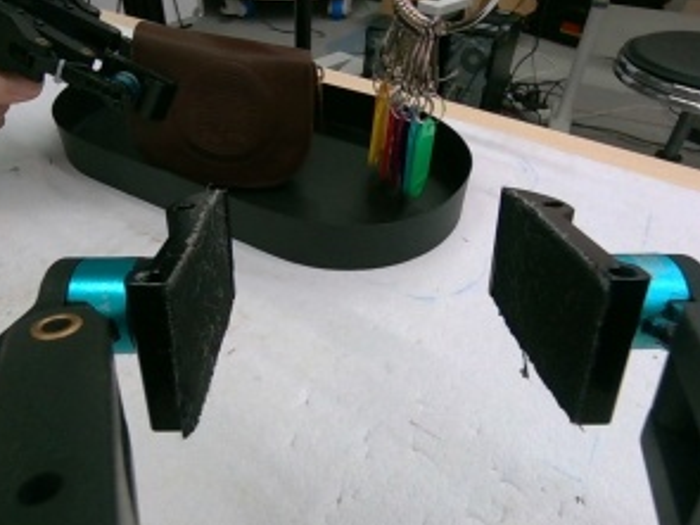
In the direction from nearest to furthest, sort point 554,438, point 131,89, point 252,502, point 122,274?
point 122,274
point 252,502
point 554,438
point 131,89

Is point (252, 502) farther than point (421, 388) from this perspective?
No

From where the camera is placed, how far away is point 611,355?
82 mm

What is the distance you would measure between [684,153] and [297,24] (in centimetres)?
183.4

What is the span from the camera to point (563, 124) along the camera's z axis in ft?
5.655

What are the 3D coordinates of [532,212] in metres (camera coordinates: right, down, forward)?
(0.035, -0.010, 0.100)

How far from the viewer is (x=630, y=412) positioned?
0.714ft

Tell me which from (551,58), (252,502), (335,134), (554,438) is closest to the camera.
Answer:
(252,502)

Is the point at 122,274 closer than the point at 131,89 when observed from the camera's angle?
Yes

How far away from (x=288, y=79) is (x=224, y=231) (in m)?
0.200

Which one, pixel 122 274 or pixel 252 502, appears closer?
pixel 122 274

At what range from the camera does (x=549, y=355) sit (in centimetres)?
9.5

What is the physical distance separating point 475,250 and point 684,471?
0.223 metres

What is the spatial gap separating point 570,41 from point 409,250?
275.1 centimetres

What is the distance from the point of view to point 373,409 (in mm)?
211

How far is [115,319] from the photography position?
8.0cm

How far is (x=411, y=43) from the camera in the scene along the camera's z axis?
0.886 ft

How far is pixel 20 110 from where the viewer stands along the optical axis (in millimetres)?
394

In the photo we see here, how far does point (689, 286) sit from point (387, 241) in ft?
0.604

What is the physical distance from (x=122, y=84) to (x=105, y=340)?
0.243m

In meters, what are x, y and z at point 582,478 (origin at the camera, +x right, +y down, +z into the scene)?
(0.085, 0.079, 0.195)

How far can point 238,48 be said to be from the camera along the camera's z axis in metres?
0.282

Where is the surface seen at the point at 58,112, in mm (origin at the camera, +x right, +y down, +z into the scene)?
(-200, -102, 340)
